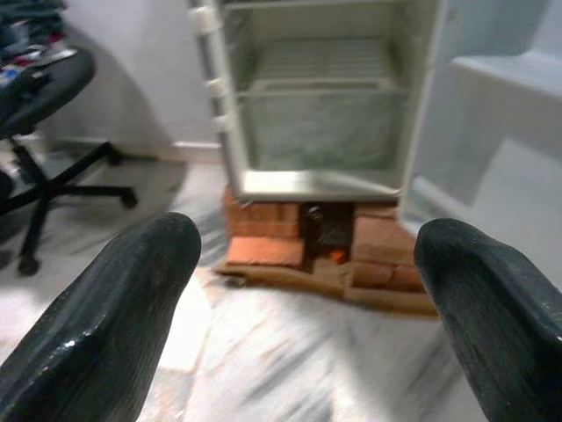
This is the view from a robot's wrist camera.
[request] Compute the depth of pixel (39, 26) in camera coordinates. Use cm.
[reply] 96.4 cm
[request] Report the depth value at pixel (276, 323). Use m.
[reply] 0.897 m
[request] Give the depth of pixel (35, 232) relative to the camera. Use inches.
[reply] 43.4 in
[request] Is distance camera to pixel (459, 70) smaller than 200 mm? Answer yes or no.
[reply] no
